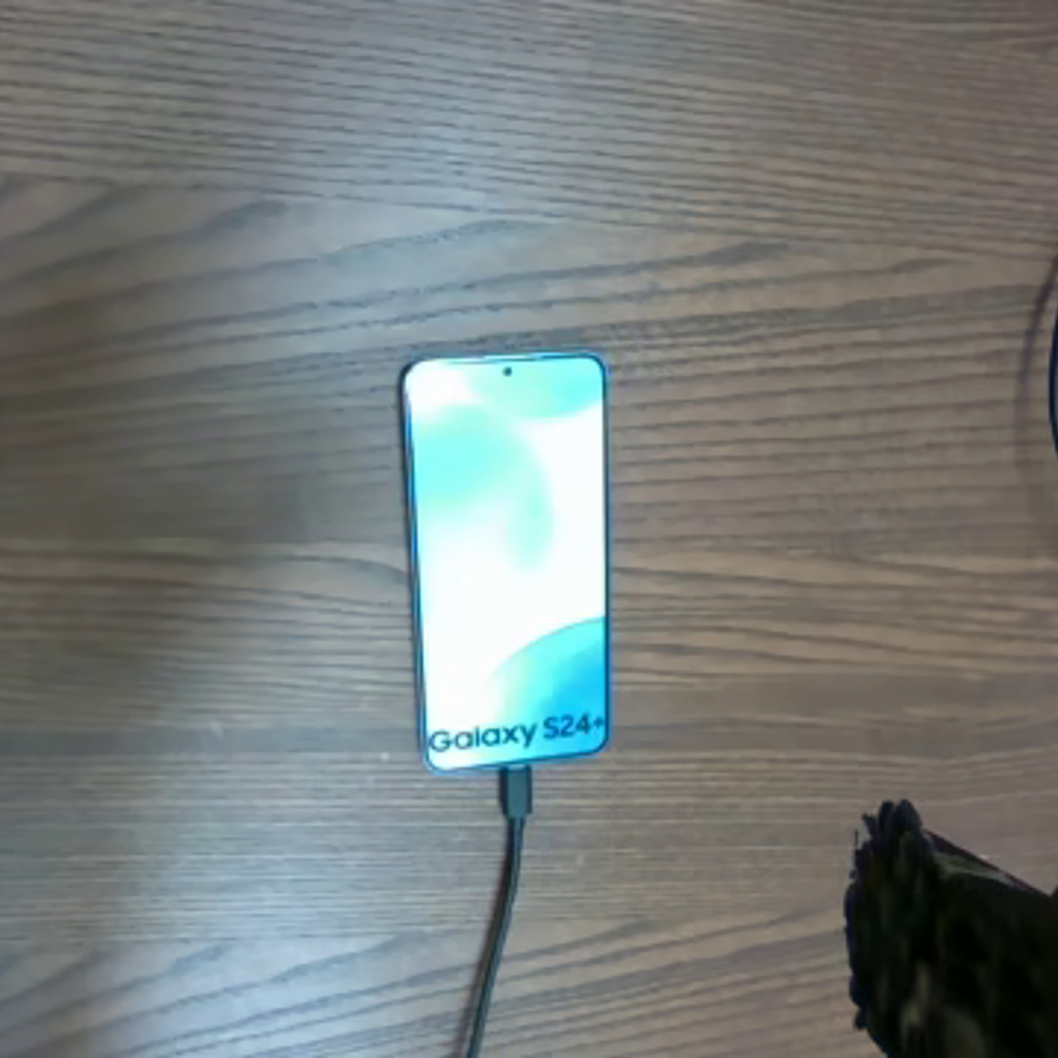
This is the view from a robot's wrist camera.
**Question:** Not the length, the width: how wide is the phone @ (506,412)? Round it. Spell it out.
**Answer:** seven centimetres

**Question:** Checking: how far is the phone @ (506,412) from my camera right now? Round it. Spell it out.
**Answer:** thirty-four centimetres

